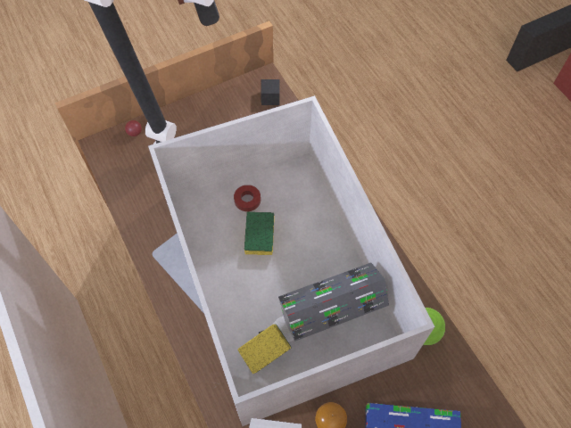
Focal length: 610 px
- the sponge seen at (x=259, y=234) vs the box seen at (x=334, y=300) closest: The box.
- lens-to-surface at (x=285, y=370) distance: 1.3 m.
- measured depth of the surface at (x=183, y=170): 1.5 m.
- the surface at (x=162, y=150) depth (from camera): 1.4 m.
- the surface at (x=326, y=154) depth (from camera): 1.5 m.
- camera range to the surface at (x=136, y=403): 2.2 m.
- the surface at (x=341, y=277) depth estimate: 1.3 m.
- camera range to the surface at (x=206, y=376): 1.3 m.
